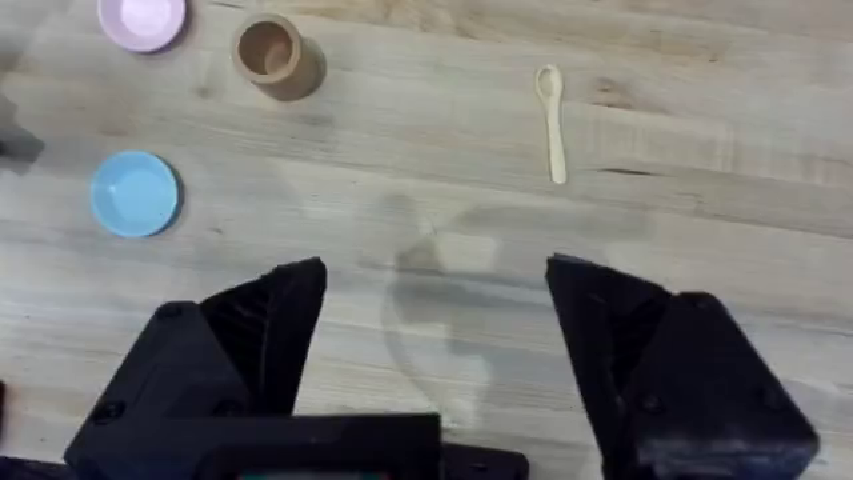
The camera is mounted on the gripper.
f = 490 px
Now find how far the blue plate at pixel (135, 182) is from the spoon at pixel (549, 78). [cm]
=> 39.8
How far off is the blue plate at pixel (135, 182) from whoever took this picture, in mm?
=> 451
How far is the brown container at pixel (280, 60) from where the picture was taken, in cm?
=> 44.0
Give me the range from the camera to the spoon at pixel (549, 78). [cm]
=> 45.8
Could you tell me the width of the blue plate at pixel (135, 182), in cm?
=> 7.9
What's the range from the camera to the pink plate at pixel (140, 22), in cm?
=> 44.9
